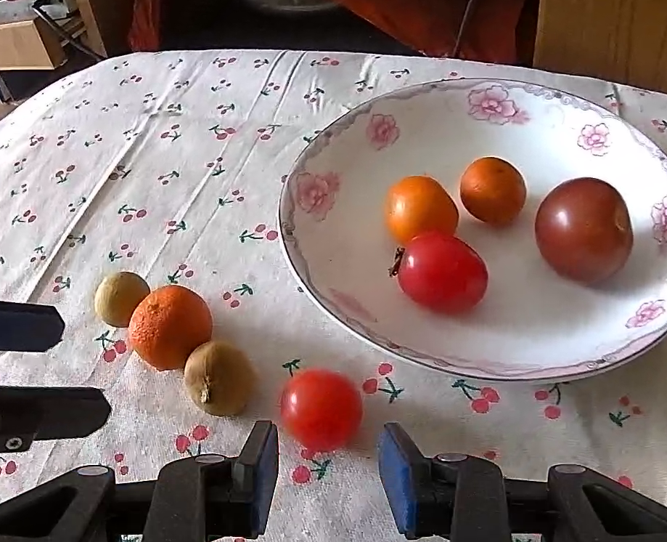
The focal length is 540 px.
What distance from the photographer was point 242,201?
0.282 m

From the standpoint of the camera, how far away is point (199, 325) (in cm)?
20.8

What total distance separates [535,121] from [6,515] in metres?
0.281

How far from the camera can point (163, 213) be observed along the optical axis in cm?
28.2

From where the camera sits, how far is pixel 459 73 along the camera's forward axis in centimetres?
31.8

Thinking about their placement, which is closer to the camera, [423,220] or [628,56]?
[423,220]

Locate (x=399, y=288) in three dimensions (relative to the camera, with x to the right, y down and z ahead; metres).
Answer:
(0.027, 0.007, 0.221)

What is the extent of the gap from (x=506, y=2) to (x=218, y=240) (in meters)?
0.358

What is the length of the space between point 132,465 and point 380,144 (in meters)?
0.192

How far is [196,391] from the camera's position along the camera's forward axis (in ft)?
0.633

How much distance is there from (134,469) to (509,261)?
0.177 meters

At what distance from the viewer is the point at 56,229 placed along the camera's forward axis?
28.4 centimetres

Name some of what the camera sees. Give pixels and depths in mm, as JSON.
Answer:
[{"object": "loose red tomato", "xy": [323, 408], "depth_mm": 175}, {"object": "dark plum", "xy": [584, 229], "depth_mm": 188}, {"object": "mandarin", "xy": [170, 327], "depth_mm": 201}, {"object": "brown kiwi", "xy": [219, 378], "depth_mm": 192}]

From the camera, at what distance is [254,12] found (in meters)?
0.474

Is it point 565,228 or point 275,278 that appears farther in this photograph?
point 275,278

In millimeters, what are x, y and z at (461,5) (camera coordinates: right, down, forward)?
(115, -241, 436)

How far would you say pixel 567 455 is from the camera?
6.76 inches

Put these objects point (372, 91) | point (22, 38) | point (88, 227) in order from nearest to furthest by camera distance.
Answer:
1. point (88, 227)
2. point (372, 91)
3. point (22, 38)
